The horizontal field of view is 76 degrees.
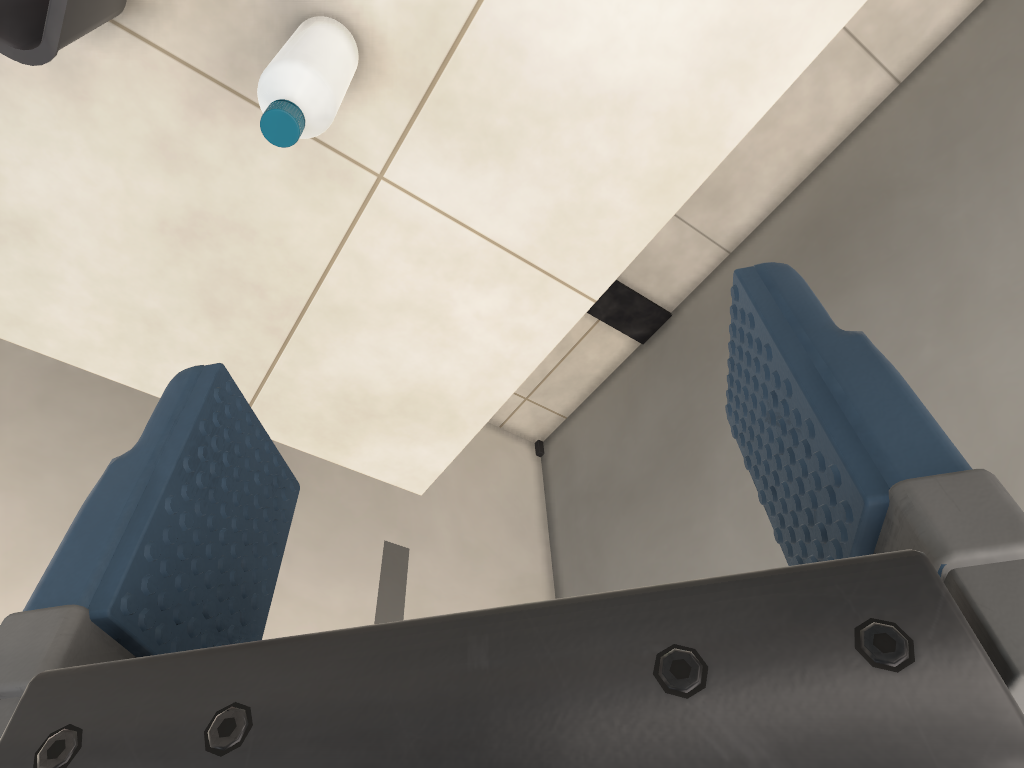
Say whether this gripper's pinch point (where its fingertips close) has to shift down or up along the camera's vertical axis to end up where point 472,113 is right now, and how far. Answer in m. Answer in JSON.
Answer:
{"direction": "up", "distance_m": 0.275}

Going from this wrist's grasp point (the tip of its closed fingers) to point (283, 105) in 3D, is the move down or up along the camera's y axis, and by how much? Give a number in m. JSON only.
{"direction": "up", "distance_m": 0.199}

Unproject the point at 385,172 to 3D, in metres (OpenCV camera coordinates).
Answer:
(-0.135, -0.226, 0.695)

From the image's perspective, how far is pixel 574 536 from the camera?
5.744ft

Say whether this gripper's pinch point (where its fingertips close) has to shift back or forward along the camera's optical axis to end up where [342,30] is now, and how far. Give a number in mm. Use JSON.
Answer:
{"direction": "forward", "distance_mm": 455}

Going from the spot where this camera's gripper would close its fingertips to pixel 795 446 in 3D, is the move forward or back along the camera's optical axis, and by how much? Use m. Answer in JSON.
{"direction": "back", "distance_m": 0.035}

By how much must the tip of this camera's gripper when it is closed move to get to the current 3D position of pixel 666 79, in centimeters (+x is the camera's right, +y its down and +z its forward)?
(15.8, -30.3, 51.4)

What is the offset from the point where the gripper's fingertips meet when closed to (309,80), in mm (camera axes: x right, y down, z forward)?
(-148, -230, 358)

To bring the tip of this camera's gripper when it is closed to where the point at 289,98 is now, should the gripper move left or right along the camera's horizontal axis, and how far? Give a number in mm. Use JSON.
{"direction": "left", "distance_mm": 160}

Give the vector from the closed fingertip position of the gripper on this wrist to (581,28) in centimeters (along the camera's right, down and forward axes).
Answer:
(7.0, -33.5, 48.0)

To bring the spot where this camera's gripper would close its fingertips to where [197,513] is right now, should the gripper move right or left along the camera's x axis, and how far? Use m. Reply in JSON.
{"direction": "left", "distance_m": 0.047}

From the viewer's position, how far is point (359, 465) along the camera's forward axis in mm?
1000

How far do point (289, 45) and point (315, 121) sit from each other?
0.252 ft

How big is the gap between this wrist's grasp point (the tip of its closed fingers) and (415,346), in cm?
73.3

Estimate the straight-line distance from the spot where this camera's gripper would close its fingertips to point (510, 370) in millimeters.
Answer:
756

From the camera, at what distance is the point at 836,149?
1501mm

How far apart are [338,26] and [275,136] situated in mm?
187

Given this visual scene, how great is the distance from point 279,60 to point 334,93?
44 mm

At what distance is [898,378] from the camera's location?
0.289ft

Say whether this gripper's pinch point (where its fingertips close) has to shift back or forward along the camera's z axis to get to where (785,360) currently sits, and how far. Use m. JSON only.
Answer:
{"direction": "back", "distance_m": 0.036}
